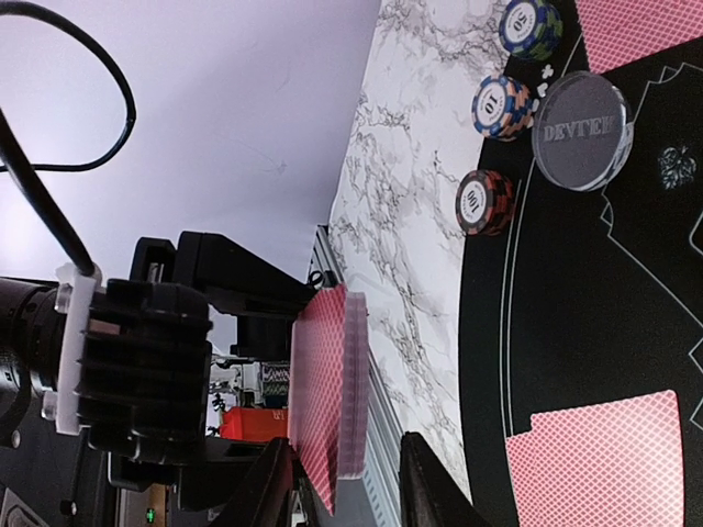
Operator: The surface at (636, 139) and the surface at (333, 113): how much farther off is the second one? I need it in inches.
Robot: around 17.0in
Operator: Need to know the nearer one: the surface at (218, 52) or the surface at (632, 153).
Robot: the surface at (632, 153)
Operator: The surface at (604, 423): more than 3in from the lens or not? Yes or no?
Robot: yes
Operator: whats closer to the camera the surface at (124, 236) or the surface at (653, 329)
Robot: the surface at (653, 329)
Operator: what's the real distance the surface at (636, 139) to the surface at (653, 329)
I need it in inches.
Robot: around 3.2in
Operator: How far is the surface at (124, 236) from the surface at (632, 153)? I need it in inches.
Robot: around 28.2in
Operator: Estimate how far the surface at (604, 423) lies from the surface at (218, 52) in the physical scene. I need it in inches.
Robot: around 22.7in
